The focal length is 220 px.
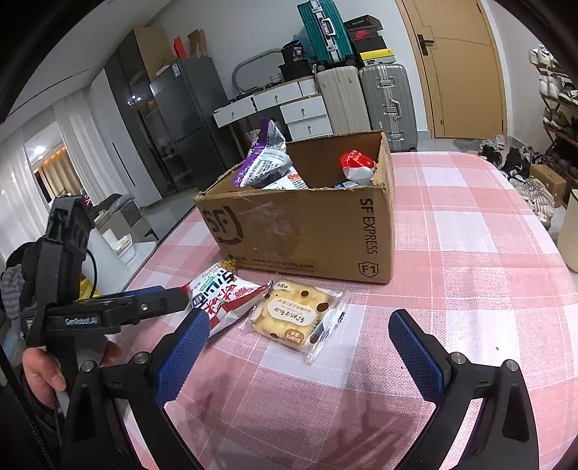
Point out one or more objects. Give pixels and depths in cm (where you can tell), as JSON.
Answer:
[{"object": "cardboard box", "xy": [307, 231], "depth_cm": 21.0}, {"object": "clear cookie pack", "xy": [300, 318]}, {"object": "pink checked tabletop", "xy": [470, 253], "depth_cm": 20.9}]

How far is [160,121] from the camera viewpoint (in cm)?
206.6

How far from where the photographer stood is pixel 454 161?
378mm

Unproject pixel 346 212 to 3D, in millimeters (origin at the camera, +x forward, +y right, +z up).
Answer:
(179, 40, 29)

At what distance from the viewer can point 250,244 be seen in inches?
10.09

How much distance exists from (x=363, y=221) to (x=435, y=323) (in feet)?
0.39

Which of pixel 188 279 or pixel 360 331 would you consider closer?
pixel 360 331

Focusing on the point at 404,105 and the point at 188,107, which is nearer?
the point at 404,105

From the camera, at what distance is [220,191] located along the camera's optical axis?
27.2 cm

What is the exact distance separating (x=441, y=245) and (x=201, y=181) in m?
2.79

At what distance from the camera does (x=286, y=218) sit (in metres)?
0.21

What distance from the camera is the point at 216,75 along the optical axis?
1860 millimetres

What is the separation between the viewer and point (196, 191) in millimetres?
2666

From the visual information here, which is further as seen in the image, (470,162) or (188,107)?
(188,107)

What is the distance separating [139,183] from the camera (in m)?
2.87

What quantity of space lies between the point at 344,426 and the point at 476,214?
32.1 centimetres

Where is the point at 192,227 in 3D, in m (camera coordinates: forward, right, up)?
(0.500, -0.260, 0.051)

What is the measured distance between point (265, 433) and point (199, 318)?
0.434 ft
